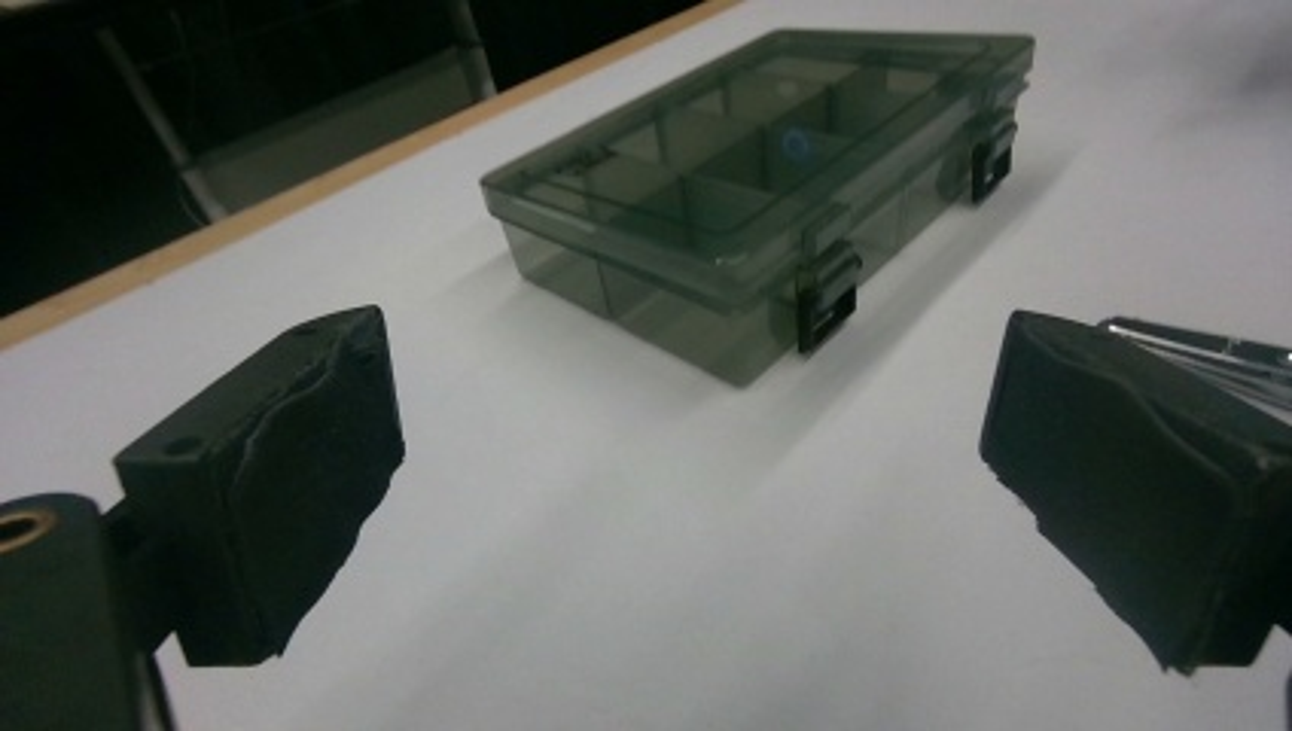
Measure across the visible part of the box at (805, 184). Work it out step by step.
True size ≈ 20.4 cm
Endpoints: (572, 301), (1025, 75)
Apparent size = √((1025 - 572)² + (301 - 75)²) = 506 px
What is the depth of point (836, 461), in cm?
18.7
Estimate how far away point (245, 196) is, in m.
1.516
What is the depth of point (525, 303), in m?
0.276
